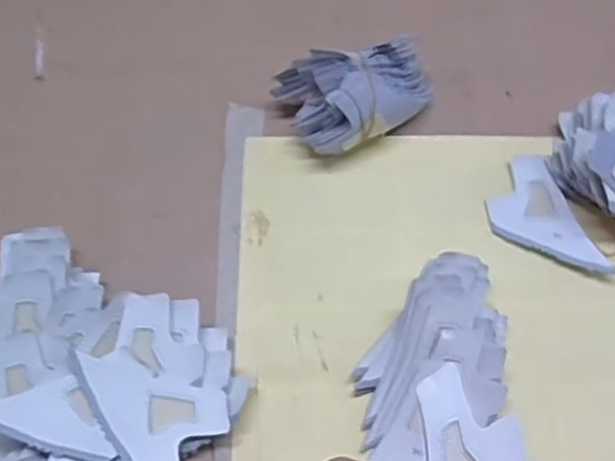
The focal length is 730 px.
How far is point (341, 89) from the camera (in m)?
0.414
